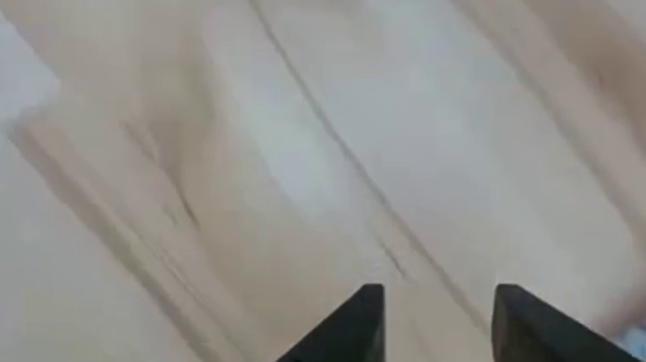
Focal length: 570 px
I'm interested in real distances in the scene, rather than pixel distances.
range the spot at pixel column 84, row 122 to the spot at pixel column 32, row 75:
2.0 cm
camera depth of the spot at pixel column 84, row 122:
17.3 cm
range to the spot at pixel column 4, row 223:
16.8 cm
the spot at pixel column 110, row 192 distance from lens:
17.0 cm
camera range to the spot at pixel column 556, row 277:
17.0 cm
